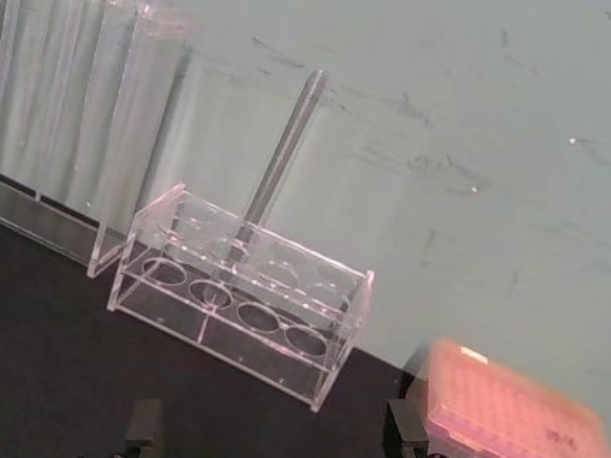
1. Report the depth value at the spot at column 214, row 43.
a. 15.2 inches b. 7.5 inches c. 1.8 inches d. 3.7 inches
a
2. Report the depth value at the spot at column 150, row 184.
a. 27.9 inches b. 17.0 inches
b
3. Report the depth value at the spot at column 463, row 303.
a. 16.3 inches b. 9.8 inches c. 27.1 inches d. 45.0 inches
a
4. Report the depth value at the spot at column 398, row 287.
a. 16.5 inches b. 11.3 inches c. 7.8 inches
a
